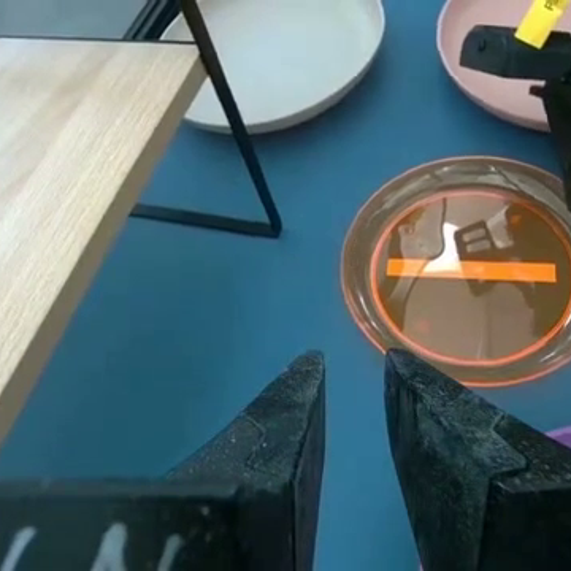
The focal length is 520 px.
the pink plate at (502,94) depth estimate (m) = 0.37
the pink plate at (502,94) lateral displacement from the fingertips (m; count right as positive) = +0.13
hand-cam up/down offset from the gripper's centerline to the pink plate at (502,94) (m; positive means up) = +0.06
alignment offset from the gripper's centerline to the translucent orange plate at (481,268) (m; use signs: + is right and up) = +0.09, -0.04
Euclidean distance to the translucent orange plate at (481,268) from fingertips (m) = 0.23
